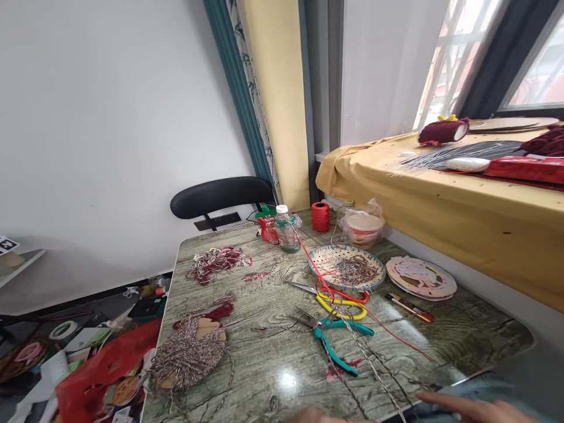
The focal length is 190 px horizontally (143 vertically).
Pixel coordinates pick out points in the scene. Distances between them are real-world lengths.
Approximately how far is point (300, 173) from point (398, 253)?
0.473 metres

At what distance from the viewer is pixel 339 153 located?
1.935 feet

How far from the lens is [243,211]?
111.1 cm

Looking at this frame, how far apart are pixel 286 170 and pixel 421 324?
640 mm

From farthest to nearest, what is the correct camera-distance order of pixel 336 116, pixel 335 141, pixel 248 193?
pixel 248 193
pixel 335 141
pixel 336 116

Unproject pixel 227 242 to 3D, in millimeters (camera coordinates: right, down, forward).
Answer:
(-212, 158, 708)

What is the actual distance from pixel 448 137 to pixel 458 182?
29.9 cm

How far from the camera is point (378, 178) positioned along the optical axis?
45.5 cm

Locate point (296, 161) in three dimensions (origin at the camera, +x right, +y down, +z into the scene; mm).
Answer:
(51, -238, 664)

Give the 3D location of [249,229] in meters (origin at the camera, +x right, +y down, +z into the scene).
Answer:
(-0.136, 0.100, 0.758)

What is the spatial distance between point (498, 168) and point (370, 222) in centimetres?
24.3

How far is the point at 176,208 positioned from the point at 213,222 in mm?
279

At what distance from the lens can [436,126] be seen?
52.9 centimetres

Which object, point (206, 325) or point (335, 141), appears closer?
point (206, 325)

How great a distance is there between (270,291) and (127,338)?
2.859 feet

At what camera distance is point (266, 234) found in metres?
0.639

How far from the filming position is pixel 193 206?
0.817 meters

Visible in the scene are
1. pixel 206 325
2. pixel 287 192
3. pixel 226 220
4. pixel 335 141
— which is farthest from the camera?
pixel 226 220

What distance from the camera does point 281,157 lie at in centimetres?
64.4

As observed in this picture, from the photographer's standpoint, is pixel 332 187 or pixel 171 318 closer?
pixel 171 318

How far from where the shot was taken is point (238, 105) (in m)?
0.686

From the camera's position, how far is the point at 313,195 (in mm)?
839

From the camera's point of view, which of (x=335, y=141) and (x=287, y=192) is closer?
(x=335, y=141)
